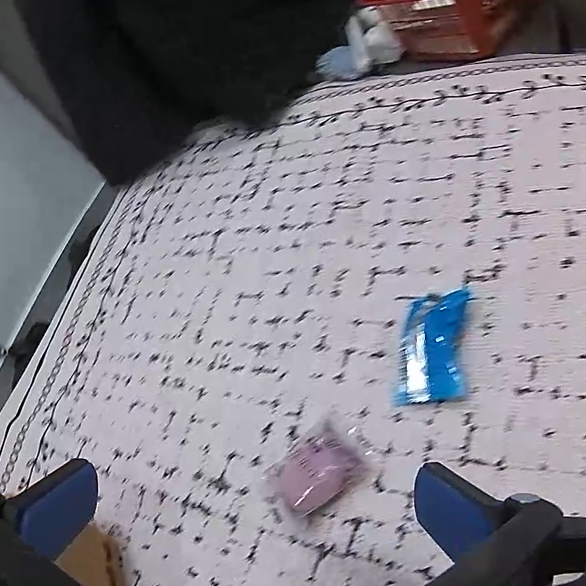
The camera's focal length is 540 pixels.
(1) On the screen, to get to the box at column 93, row 558, which vertical direction does the blue packet at column 432, row 347 need to take?
Solution: down
(2) Imagine someone sliding the box at column 93, row 558 over to the blue packet at column 432, row 347. Right or left, in the image?
Solution: right
(3) From the viewpoint of the camera, is the blue packet at column 432, row 347 to the right or left of the pink packet at column 318, row 467?
Solution: right
(4) Which direction on screen, down or up, brings the pink packet at column 318, row 467 to the box at column 93, row 558?
Solution: down
(5) To end up at the box at column 93, row 558, should the red basket at column 455, row 8 be nudged left or right?
Solution: left
(6) Does the pink packet at column 318, row 467 have a width below 7 centimeters?
Solution: Yes
